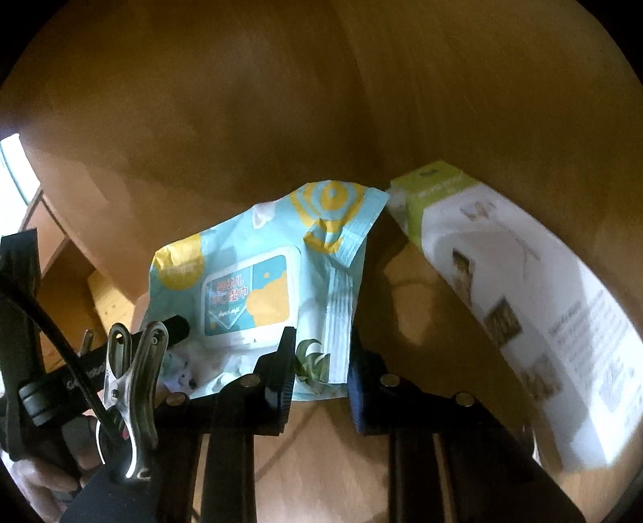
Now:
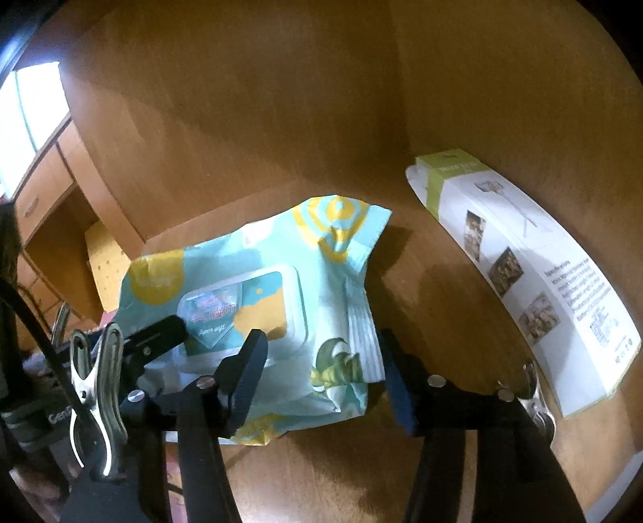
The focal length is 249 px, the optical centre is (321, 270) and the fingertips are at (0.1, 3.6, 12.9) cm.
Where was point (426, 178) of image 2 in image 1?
[404, 204]
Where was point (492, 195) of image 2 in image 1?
[481, 224]
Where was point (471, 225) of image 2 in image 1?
[459, 266]
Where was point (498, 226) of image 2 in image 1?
[490, 268]
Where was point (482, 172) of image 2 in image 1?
[469, 190]
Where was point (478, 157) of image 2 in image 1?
[463, 168]
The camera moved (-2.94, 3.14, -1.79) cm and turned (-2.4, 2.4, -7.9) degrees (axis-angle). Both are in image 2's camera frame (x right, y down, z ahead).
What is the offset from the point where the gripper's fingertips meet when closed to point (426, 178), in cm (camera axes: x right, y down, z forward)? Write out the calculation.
Same point in image 1: (404, 204)
Lens distortion: too large to triangulate
Depth by eye ≈ 17.4 cm
Right of the camera ≈ 8.3 cm
Down from the camera ≈ -7.3 cm
From the fingertips = (right, down, depth) - fingertips = (8.3, -7.3, 17.4) - (0.1, 3.6, 12.9) = (8.2, -10.9, 4.5) cm
Between the fingers? no
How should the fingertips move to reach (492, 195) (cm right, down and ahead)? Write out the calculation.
Same point in image 1: (481, 224)
Lens distortion: too large to triangulate
Depth by eye ≈ 12.8 cm
Right of the camera ≈ 11.1 cm
Down from the camera ≈ -4.8 cm
From the fingertips = (right, down, depth) - fingertips = (11.1, -4.8, 12.8) - (0.1, 3.6, 12.9) = (11.0, -8.4, -0.1) cm
Between the fingers? no
